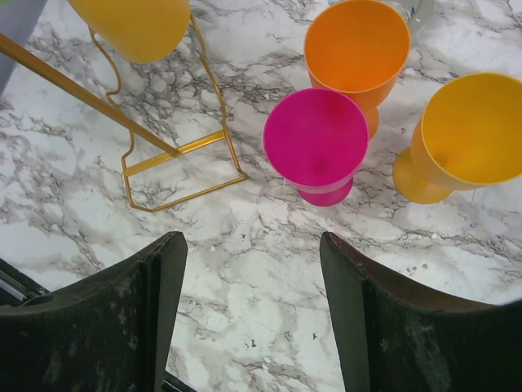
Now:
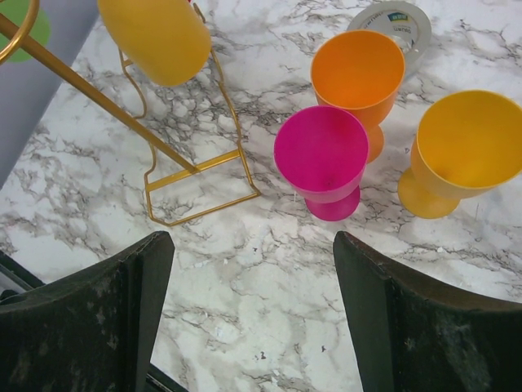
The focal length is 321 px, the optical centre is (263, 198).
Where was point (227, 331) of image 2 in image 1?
[216, 320]
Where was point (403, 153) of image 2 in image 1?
[399, 133]
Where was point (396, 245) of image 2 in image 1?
[390, 231]
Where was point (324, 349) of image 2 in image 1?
[315, 337]
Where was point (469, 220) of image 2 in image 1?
[465, 206]
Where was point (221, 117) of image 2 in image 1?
[204, 92]
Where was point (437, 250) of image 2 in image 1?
[431, 236]
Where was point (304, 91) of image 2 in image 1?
[294, 63]
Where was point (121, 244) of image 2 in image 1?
[102, 231]
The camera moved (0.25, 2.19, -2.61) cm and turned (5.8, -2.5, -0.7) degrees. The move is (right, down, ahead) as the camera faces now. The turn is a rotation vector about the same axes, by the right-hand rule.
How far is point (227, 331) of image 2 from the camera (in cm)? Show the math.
Same point in image 1: (216, 320)
Lens distortion: small
Without the rotation = (216, 320) rotated by (-5.8, 2.5, 0.7) degrees = (227, 357)
Shift in y = 357 - 331 = 26 px
Pixels from centre = 357 - 198 = 159 px
Depth = (focal length * move down - pixels from centre * move ahead) / shift = (321 * 2.19 - 159 * (-2.61)) / 26 = (702.99 - (-414.99)) / 26 = 1117.98 / 26 = 43.0 cm
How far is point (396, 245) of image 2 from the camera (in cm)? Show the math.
Same point in image 1: (390, 231)
Lens distortion: small
Without the rotation = (390, 231) rotated by (-5.8, 2.5, 0.7) degrees = (408, 267)
Shift in y = 267 - 245 = 22 px
Pixels from centre = 267 - 198 = 69 px
Depth = (focal length * move down - pixels from centre * move ahead) / shift = (321 * 2.19 - 69 * (-2.61)) / 22 = (702.99 - (-180.09)) / 22 = 883.08 / 22 = 40.1 cm
